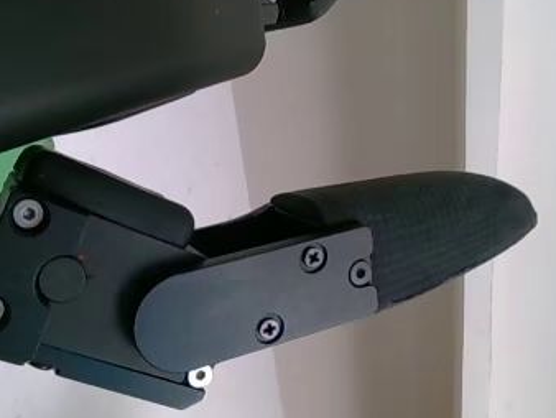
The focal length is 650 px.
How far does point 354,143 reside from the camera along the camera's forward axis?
25.21 inches

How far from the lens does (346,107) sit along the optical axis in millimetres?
624

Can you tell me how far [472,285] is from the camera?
64.1 centimetres

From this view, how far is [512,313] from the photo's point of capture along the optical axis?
71.1 cm

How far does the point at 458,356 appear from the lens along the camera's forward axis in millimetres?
692

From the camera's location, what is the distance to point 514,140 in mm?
629

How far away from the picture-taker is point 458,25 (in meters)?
0.566

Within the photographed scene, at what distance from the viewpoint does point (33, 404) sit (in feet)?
0.961

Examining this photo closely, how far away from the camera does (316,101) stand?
2.054 ft

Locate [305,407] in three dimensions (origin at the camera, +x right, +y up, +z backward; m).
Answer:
(0.032, -0.242, -0.795)

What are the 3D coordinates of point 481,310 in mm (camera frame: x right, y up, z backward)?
(196, -99, -653)

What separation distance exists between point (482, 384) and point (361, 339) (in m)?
0.131

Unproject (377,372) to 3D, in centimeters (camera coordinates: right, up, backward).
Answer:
(11.1, -18.6, -74.7)
